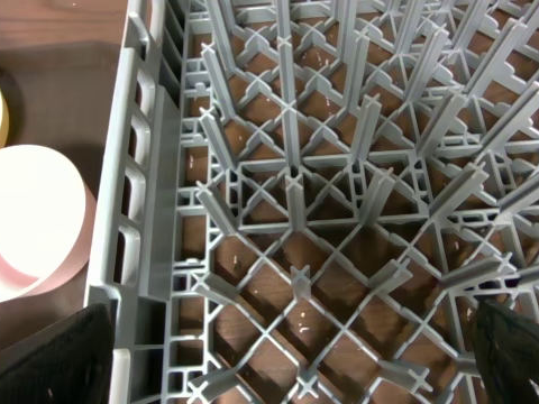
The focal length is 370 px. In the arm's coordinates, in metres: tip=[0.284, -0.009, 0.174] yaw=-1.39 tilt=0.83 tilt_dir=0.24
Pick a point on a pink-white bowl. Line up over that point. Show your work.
Pink-white bowl: at (2, 226)
Where the gripper would land: (302, 347)
Gap right in the picture ≈ -0.244 m
Gap up in the picture ≈ 0.090 m
Picture right, in the arm's axes = (cos(yaw), sin(yaw)) = (cos(-1.39), sin(-1.39)) = (0.180, -0.984)
Picture up, in the arm's axes = (-sin(yaw), cos(yaw)) = (0.984, 0.180)
Move = gap right × picture right + gap up × picture up = -0.244 × (0.180, -0.984) + 0.090 × (0.984, 0.180) = (0.045, 0.256) m
New position = tip + move = (0.284, -0.009) + (0.045, 0.256) = (0.329, 0.247) m
Length of the move = √(0.045² + 0.256²) = 0.260 m
Lined up to begin with (within 0.02 m)? 0.260 ≥ 0.02, so no
